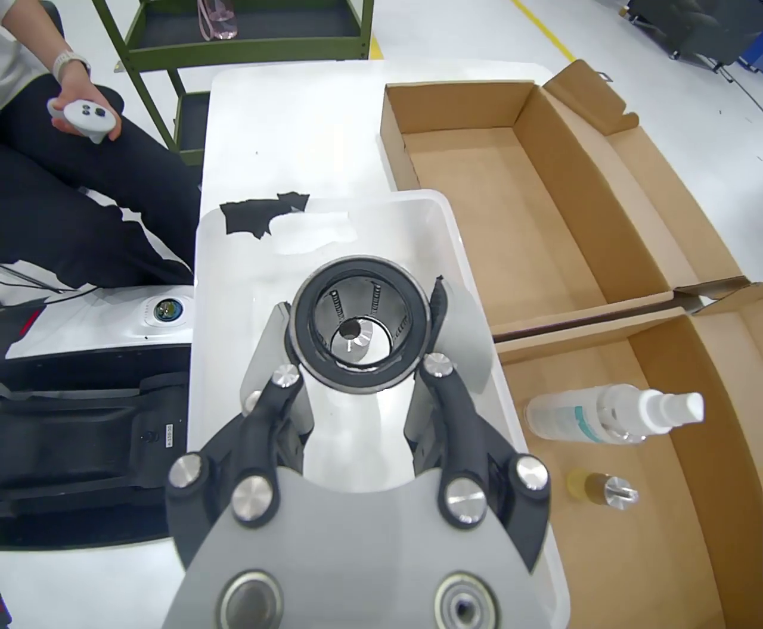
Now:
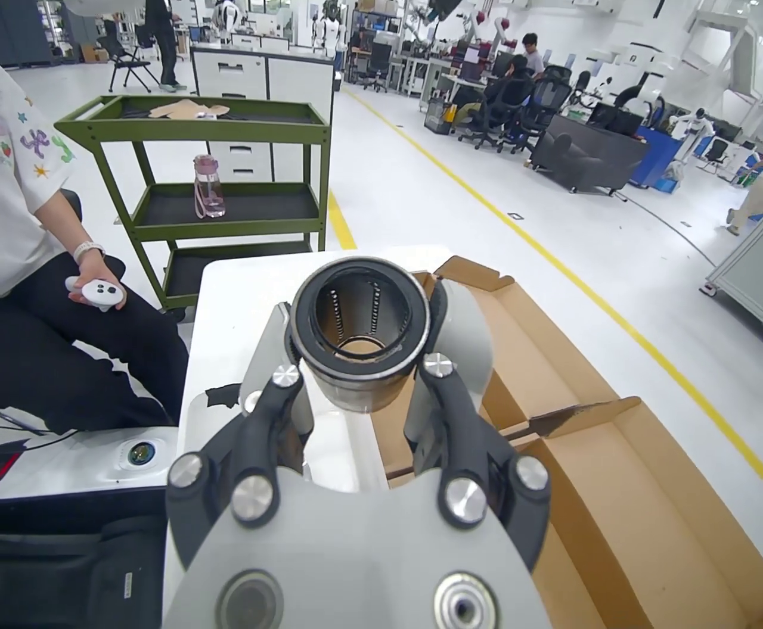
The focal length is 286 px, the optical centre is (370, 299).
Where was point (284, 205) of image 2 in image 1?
[313, 20]
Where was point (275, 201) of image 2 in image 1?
[302, 15]
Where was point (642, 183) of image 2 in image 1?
[753, 64]
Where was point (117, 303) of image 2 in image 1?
[109, 131]
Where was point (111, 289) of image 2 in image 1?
[99, 111]
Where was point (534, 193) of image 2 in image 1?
[628, 50]
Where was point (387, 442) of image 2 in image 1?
hidden
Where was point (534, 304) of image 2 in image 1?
[662, 158]
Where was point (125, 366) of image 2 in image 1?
[137, 215]
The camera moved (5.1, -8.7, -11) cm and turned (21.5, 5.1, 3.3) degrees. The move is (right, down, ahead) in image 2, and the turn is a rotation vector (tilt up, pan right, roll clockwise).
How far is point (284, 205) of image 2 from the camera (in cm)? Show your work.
Match in image 1: (313, 20)
Lens distortion: too large to triangulate
Estimated depth: about 117.5 cm
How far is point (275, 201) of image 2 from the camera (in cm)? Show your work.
Match in image 1: (302, 15)
Lens distortion: too large to triangulate
Estimated depth: about 119.8 cm
